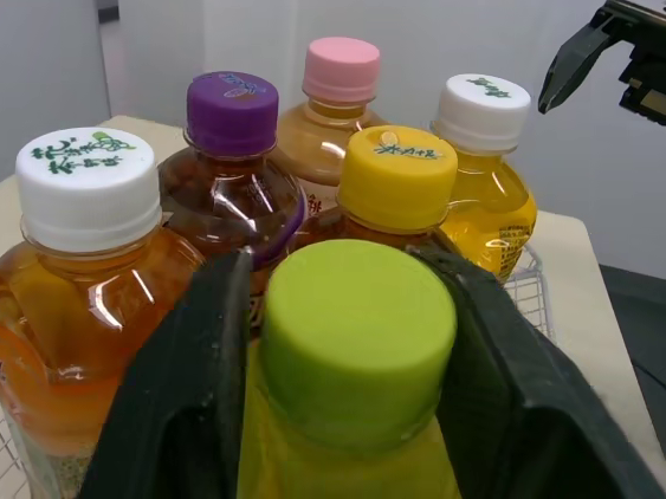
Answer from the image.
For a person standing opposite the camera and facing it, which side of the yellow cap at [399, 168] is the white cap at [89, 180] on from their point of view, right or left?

right

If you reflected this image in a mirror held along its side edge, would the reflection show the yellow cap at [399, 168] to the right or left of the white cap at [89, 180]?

left

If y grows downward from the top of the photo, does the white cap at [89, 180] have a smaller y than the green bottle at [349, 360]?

yes

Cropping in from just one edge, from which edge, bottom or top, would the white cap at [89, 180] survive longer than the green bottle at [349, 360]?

bottom

